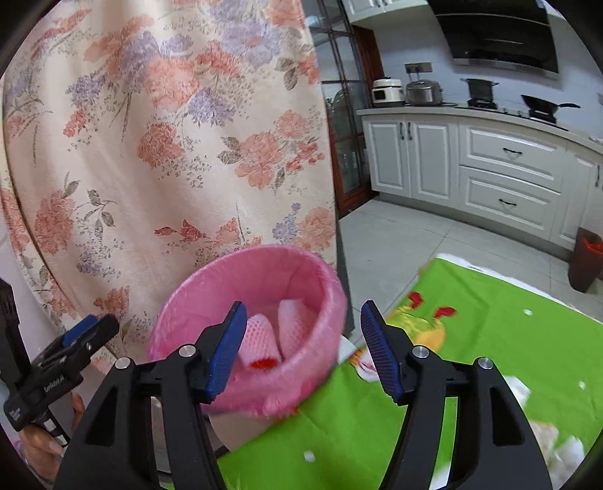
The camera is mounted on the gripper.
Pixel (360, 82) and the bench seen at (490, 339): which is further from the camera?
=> pixel (360, 82)
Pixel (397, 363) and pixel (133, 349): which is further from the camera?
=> pixel (133, 349)
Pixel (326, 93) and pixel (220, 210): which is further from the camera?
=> pixel (326, 93)
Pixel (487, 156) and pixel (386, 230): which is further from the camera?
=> pixel (386, 230)
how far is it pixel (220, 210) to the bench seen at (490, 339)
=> approximately 0.438 metres
